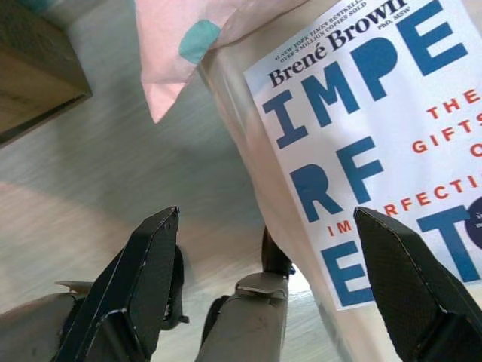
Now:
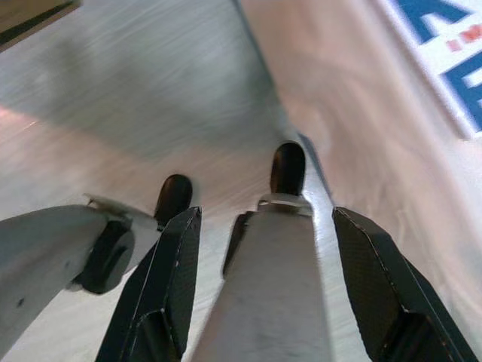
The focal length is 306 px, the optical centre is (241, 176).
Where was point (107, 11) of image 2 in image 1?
[112, 100]
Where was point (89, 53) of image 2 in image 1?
[96, 136]
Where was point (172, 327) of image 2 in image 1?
on the gripper
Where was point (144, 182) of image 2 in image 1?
hidden
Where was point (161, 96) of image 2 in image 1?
[158, 175]
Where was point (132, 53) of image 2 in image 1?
[133, 136]
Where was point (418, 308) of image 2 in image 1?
on the gripper
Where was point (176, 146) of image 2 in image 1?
hidden
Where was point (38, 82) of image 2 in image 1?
[51, 161]
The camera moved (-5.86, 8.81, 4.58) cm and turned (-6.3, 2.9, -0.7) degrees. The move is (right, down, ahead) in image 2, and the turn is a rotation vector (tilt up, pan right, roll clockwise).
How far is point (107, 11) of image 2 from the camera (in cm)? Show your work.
Match in image 1: (112, 100)
Lens distortion: small
Without the rotation = (112, 100) rotated by (6.3, -2.9, 0.7) degrees = (90, 59)
Shift in y = 59 − 11 = 48 px
Pixels from centre = 59 − 176 = -117 px
Depth = (focal length × move down − pixels from centre × move ahead) ÷ shift = (306 × 8.81 − (-117) × 4.58) ÷ 48 = (2695.86 − (-535.86)) ÷ 48 = 3231.72 ÷ 48 = 67.3 cm
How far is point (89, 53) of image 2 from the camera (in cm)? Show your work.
Match in image 1: (96, 136)
Lens distortion: small
Without the rotation = (96, 136) rotated by (6.3, -2.9, 0.7) degrees = (74, 98)
Shift in y = 98 − 53 = 45 px
Pixels from centre = 98 − 176 = -78 px
Depth = (focal length × move down − pixels from centre × move ahead) ÷ shift = (306 × 8.81 − (-78) × 4.58) ÷ 45 = (2695.86 − (-357.24)) ÷ 45 = 3053.1 ÷ 45 = 67.8 cm
